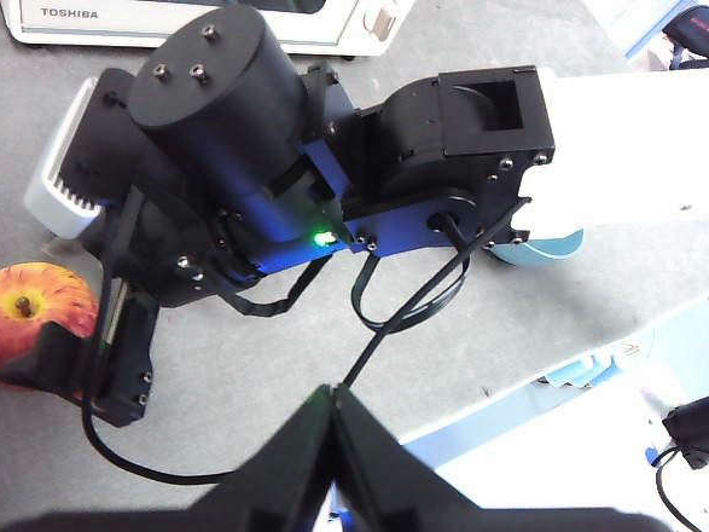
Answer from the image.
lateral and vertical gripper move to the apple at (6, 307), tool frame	left 18 centimeters, then down 5 centimeters
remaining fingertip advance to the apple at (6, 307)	18 centimeters
